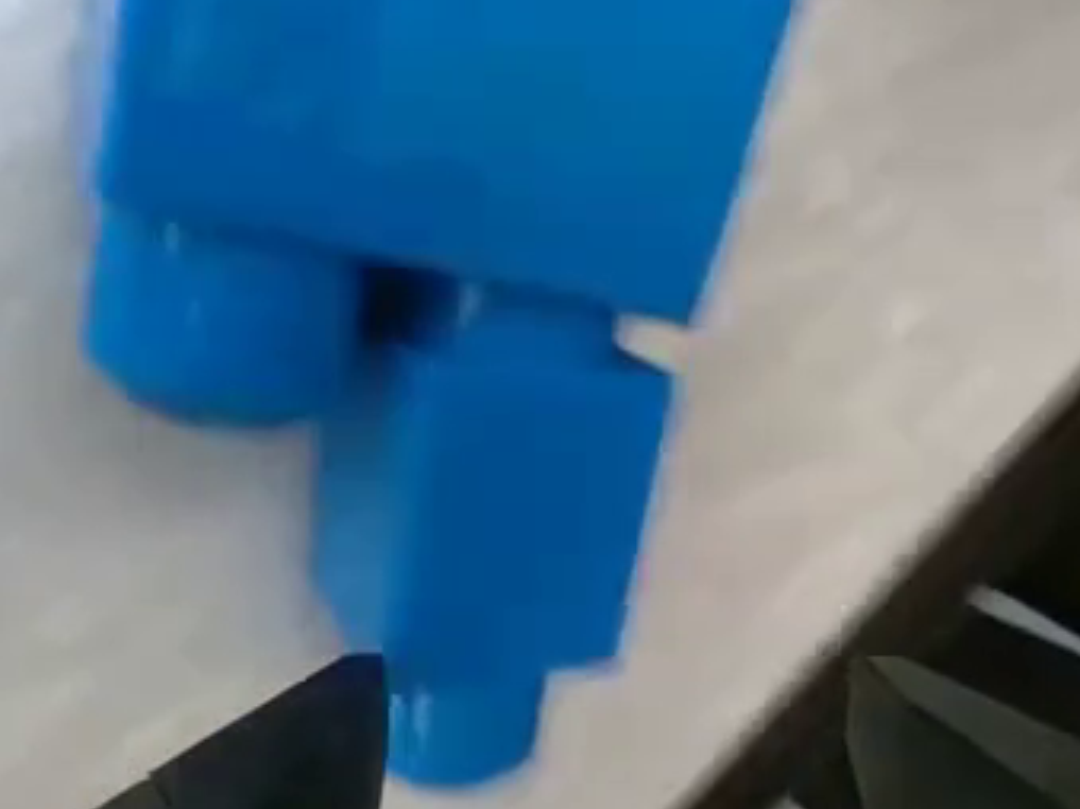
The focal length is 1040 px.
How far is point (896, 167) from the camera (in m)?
0.16
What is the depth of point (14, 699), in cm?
13.1
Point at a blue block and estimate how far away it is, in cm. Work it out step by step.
Position in the image: (460, 106)
Edges: (115, 9), (745, 138)
Size in pixels = √((745 - 115)² + (138 - 9)²) = 643 px
Real size ≈ 6.0 cm
Depth = focal length × real size / size in pixels = 1040 × 6.0 / 643 = 9.7 cm
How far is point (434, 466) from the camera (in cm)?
10.6
